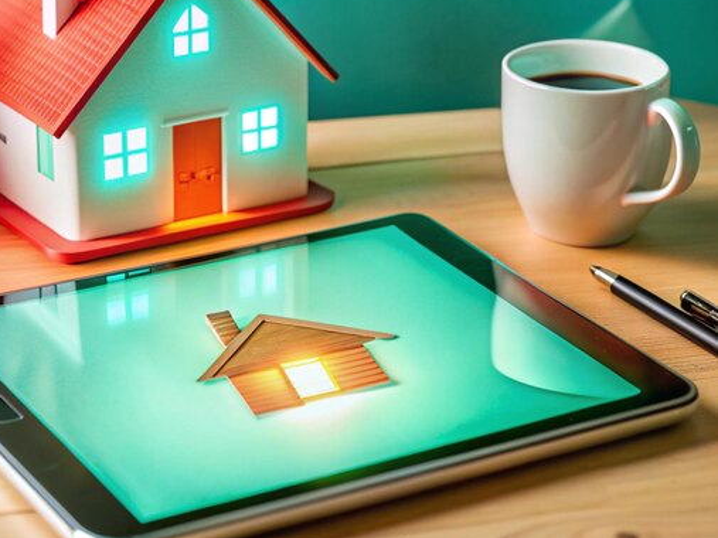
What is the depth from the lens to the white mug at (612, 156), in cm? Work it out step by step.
Edges: (601, 40), (601, 247)
Physical span across the line of sight ≈ 14.7 cm
Apparent span = 247 - 40 = 207 px
Focal length ≈ 1290 px
Distance from the camera = focal length · physical span / apparent span = 1290 · 14.7 / 207 = 91.6 cm
